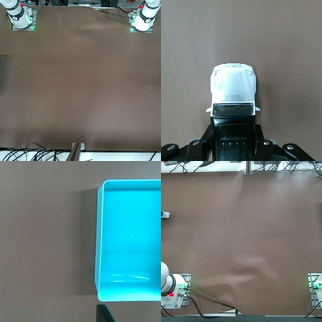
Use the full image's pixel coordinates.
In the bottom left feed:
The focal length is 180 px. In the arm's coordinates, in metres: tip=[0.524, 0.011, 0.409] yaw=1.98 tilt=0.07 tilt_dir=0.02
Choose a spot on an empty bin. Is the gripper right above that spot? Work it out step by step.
Empty bin: at (150, 181)
Going straight down, the gripper lands at: (54, 235)
Error right in the image ≈ 0.244 m
Error up in the image ≈ 0.149 m
Image right, in the arm's axes = (cos(yaw), sin(yaw)) = (cos(1.98), sin(1.98)) = (-0.398, 0.917)
Image up, in the arm's axes = (-sin(yaw), cos(yaw)) = (-0.917, -0.398)
Move = error right * image right + error up * image up = 0.244 * (-0.398, 0.917) + 0.149 * (-0.917, -0.398) = (-0.234, 0.164) m
Target = tip + move = (0.524, 0.011) + (-0.234, 0.164) = (0.290, 0.175) m
Length of the move = sqrt((-0.234)^2 + 0.164^2) = 0.286 m
Lined up (within 0.02 m)? 0.286 >= 0.02, so no
